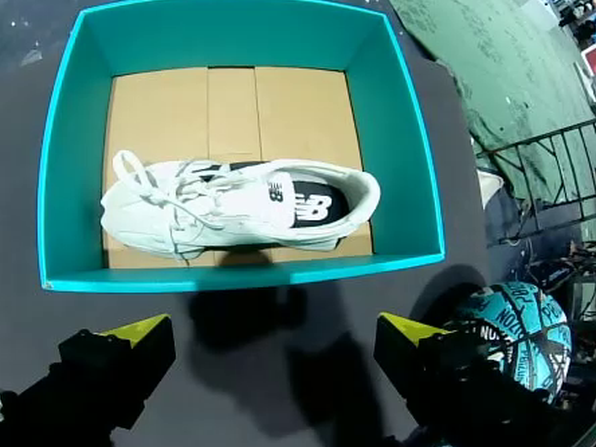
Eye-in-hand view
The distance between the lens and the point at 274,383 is 33.4 centimetres.
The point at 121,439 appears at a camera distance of 26.2 centimetres.
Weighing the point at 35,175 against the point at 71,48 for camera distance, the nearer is the point at 71,48.
